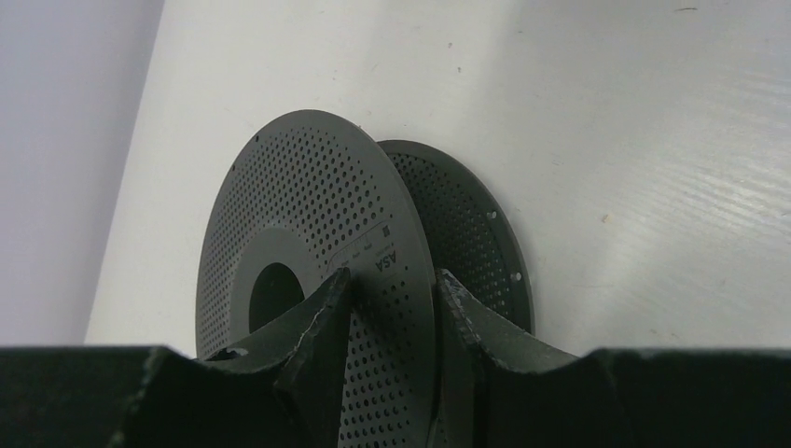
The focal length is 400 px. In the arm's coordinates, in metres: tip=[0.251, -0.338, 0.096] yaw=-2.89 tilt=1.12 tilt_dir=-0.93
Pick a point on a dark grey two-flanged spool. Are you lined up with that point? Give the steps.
Dark grey two-flanged spool: at (314, 212)
Where the gripper would land if it went straight down: (393, 283)
Offset right in the picture ≈ -0.040 m
Offset up in the picture ≈ 0.030 m
Picture right, in the arm's axes = (cos(yaw), sin(yaw)) = (cos(-2.89), sin(-2.89)) = (-0.969, -0.249)
Picture up, in the arm's axes = (-sin(yaw), cos(yaw)) = (0.249, -0.969)
Move = offset right × picture right + offset up × picture up = -0.040 × (-0.969, -0.249) + 0.030 × (0.249, -0.969) = (0.046, -0.019) m
Goal = tip + move = (0.251, -0.338) + (0.046, -0.019) = (0.297, -0.357) m
Length of the move = √(0.046² + (-0.019)²) = 0.050 m
Lined up (within 0.02 m)? 0.050 ≥ 0.02, so no
